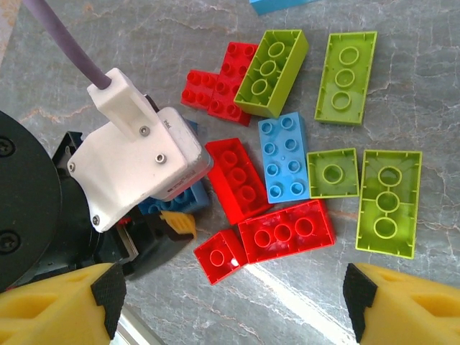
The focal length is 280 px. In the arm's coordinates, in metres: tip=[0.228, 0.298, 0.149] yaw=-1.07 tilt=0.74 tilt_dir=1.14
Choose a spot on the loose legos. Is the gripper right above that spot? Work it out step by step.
Loose legos: at (287, 230)
Spot straight below the gripper: (312, 238)
Gap right in the picture ≈ -0.018 m
Gap up in the picture ≈ 0.004 m
Picture right, in the arm's axes = (cos(yaw), sin(yaw)) = (cos(-1.07), sin(-1.07)) = (0.480, -0.877)
Picture up, in the arm's axes = (-sin(yaw), cos(yaw)) = (0.877, 0.480)
Move = gap right × picture right + gap up × picture up = -0.018 × (0.480, -0.877) + 0.004 × (0.877, 0.480) = (-0.005, 0.018) m
Target = tip + move = (0.228, 0.298) + (-0.005, 0.018) = (0.223, 0.316) m
Distance to move = √((-0.005)² + 0.018²) = 0.019 m
Lined up (within 0.02 m)? 0.019 < 0.02, so yes
